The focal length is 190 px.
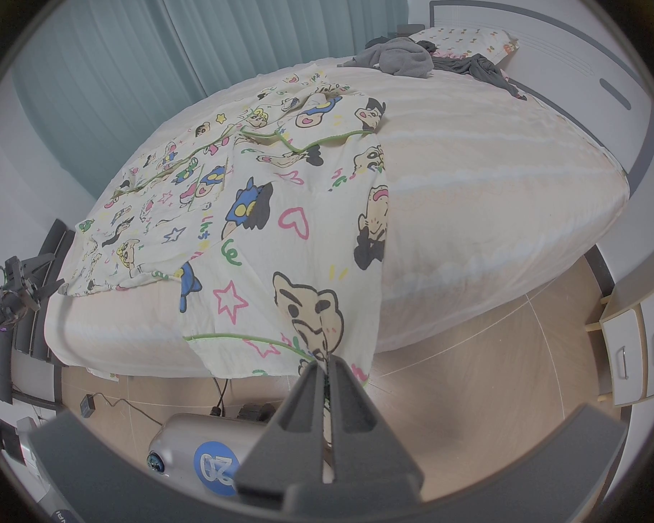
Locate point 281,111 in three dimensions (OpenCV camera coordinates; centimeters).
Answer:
(-6.9, -23.4, 23.7)

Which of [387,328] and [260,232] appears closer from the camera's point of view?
[260,232]

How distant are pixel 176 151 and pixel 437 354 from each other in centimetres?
80.4

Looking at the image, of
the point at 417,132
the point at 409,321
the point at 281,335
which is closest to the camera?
the point at 281,335

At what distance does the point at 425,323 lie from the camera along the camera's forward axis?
0.144 m

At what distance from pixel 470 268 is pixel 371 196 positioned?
9.0 cm

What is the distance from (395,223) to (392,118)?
17.9cm

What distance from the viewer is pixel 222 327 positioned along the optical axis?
105 millimetres

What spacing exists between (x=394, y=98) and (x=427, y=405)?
68.7 cm

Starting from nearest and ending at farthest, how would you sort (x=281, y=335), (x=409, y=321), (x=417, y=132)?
(x=281, y=335)
(x=409, y=321)
(x=417, y=132)

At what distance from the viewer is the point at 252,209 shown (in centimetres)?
12.4

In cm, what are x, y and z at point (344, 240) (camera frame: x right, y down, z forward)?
(1.1, -1.3, 11.3)

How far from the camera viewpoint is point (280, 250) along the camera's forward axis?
0.110 metres

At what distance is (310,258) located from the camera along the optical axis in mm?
111

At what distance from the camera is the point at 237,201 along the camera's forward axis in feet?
0.446

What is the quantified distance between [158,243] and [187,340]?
10.7 cm

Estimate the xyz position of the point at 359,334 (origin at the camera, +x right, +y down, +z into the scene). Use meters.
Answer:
(0.020, 0.044, 0.108)

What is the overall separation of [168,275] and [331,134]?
7.62 inches

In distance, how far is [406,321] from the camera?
0.133 metres

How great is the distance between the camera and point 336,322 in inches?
4.03

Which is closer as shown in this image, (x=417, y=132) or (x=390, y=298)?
(x=390, y=298)

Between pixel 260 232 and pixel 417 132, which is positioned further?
pixel 417 132

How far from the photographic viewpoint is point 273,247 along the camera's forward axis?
11.0 centimetres
